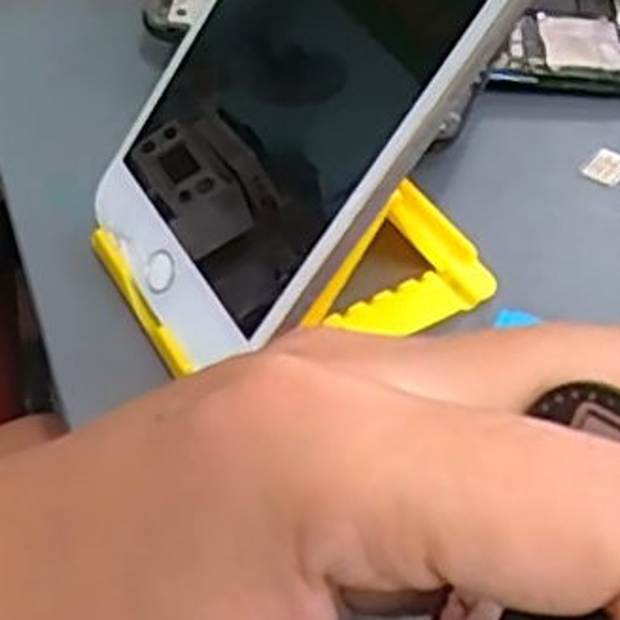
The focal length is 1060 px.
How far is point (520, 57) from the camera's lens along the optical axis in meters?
0.32

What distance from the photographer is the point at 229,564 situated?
14.2 centimetres

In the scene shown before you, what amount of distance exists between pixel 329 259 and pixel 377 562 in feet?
0.31

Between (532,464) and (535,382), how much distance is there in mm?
26

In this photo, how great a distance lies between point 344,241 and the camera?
0.22m

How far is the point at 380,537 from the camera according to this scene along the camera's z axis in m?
0.14

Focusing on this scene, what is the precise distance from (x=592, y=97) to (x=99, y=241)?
0.15 m

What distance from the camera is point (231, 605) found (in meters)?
0.14

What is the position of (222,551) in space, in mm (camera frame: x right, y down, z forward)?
(-12, 31, 142)

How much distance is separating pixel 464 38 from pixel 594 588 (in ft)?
0.35

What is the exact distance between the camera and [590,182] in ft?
0.99

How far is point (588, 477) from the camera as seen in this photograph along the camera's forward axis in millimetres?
136

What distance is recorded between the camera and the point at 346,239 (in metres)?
0.22

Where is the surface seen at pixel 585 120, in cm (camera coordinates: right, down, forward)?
(7.9, -5.5, 31.2)

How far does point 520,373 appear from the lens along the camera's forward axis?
6.33 inches

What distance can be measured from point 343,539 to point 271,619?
0.052ft

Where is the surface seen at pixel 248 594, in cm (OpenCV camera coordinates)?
(-0.8, 3.6, 14.2)
